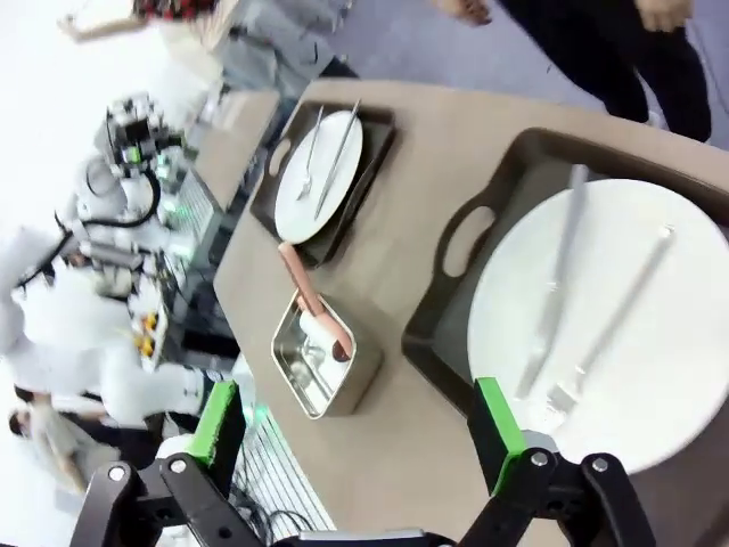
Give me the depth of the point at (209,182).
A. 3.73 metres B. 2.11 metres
B
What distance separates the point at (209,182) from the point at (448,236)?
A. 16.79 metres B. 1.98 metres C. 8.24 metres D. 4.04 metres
B
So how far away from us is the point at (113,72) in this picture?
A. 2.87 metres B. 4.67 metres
A
